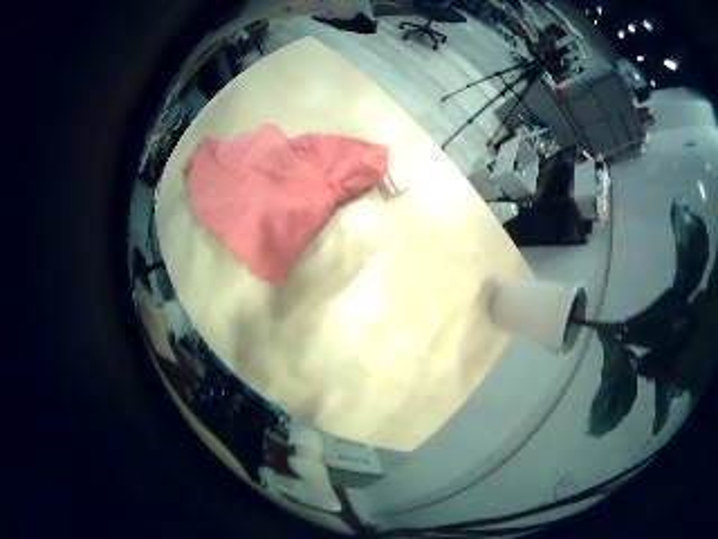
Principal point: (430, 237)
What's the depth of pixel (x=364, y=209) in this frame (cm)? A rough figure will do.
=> 31 centimeters
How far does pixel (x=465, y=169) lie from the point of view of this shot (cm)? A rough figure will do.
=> 137 centimeters
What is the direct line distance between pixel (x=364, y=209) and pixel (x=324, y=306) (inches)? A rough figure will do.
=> 8 inches
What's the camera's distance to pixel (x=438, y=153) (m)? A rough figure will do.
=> 0.39 meters
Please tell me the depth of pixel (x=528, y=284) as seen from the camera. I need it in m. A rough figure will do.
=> 0.38 meters
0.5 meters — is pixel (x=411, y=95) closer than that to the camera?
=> nope
